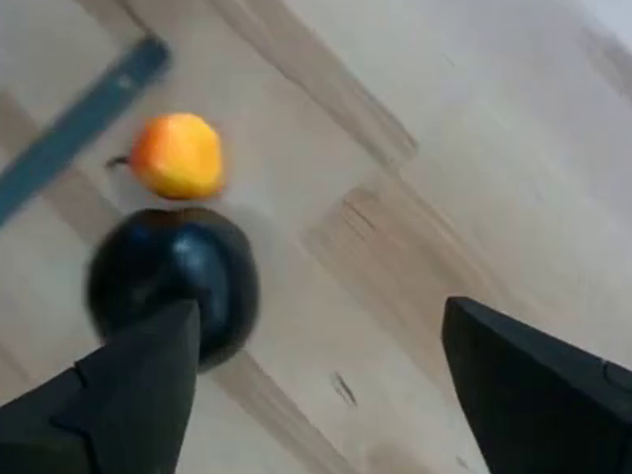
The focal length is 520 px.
- Estimate the distance from the camera to the small orange-yellow fruit at pixel <176, 155>.
- 0.173 m.
- Give me the direct distance from the small orange-yellow fruit at pixel <176, 155> to the surface at <519, 28>.
- 0.131 m.
- Of the two, the surface at <581, 463> and the surface at <194, 95>, which is closest to the camera?
- The surface at <581, 463>.
- Which is the more faraway one, the surface at <128, 442> or the surface at <244, 178>?
- The surface at <244, 178>.
- Along the viewing direction, how far away is the surface at <500, 445>?
- 0.088 m.
- depth of the surface at <519, 28>
- 0.194 m.
- Compute the depth of the surface at <510, 126> in camera coordinates.
- 0.195 m.
